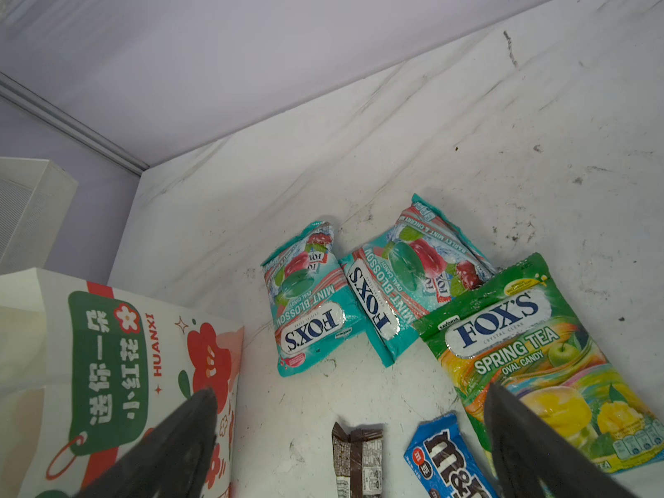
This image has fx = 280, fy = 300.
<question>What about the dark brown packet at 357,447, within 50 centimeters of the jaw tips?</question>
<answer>yes</answer>
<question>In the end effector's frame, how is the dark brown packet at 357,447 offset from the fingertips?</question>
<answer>right by 1.4 centimeters, down by 21.3 centimeters, forward by 10.2 centimeters</answer>
